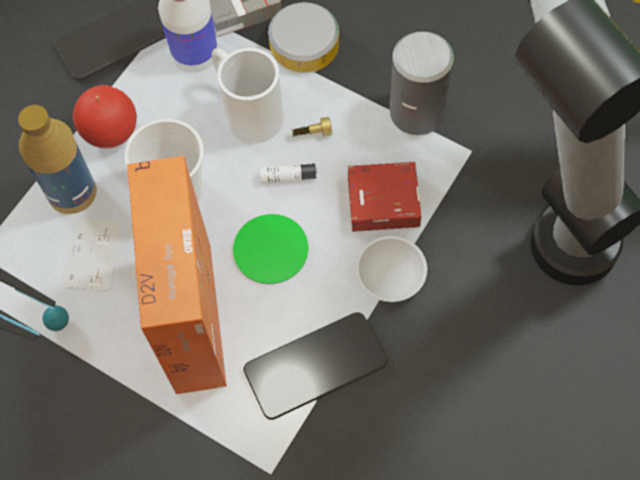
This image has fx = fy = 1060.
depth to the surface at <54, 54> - 51.7 in
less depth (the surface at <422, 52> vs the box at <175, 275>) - the box at <175, 275>
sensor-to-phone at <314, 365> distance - 44.3 in
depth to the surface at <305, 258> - 46.5 in
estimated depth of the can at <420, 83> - 45.0 in
